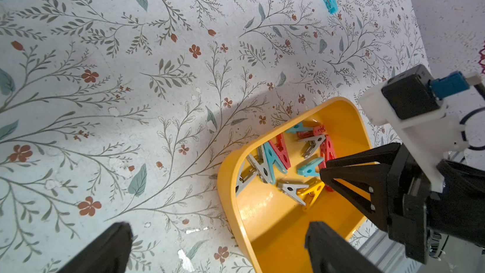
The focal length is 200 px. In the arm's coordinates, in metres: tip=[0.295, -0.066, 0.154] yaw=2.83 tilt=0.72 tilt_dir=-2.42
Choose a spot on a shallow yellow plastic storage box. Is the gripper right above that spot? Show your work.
Shallow yellow plastic storage box: at (268, 219)
Where the gripper would land: (173, 182)
Offset right in the picture ≈ 0.133 m
Offset up in the picture ≈ -0.056 m
Picture right, in the arm's axes = (cos(yaw), sin(yaw)) = (cos(2.83), sin(2.83)) = (-0.952, 0.307)
Picture up, in the arm's axes = (-sin(yaw), cos(yaw)) = (-0.307, -0.952)
Move = offset right × picture right + offset up × picture up = 0.133 × (-0.952, 0.307) + (-0.056) × (-0.307, -0.952) = (-0.109, 0.094) m
Target = tip + move = (0.295, -0.066) + (-0.109, 0.094) = (0.186, 0.028) m
Length of the move = √((-0.109)² + 0.094²) = 0.144 m
Lined up (within 0.02 m)? 0.144 ≥ 0.02, so no
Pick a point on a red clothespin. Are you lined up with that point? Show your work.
Red clothespin: at (279, 148)
Where the gripper would land: (173, 182)
Offset right in the picture ≈ 0.155 m
Offset up in the picture ≈ 0.037 m
Picture right, in the arm's axes = (cos(yaw), sin(yaw)) = (cos(2.83), sin(2.83)) = (-0.952, 0.307)
Picture up, in the arm's axes = (-sin(yaw), cos(yaw)) = (-0.307, -0.952)
Move = offset right × picture right + offset up × picture up = 0.155 × (-0.952, 0.307) + 0.037 × (-0.307, -0.952) = (-0.159, 0.012) m
Target = tip + move = (0.295, -0.066) + (-0.159, 0.012) = (0.136, -0.054) m
Length of the move = √((-0.159)² + 0.012²) = 0.159 m
Lined up (within 0.02 m)? 0.159 ≥ 0.02, so no
